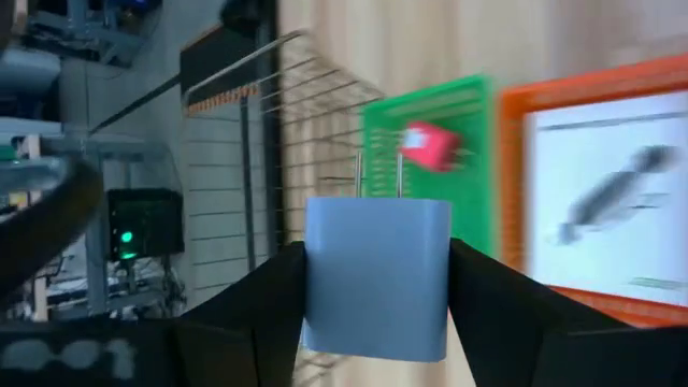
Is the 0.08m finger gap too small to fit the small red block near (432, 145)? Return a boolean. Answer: false
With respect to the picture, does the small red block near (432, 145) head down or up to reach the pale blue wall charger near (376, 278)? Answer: down
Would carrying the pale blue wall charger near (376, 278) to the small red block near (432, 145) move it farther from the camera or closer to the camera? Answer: farther
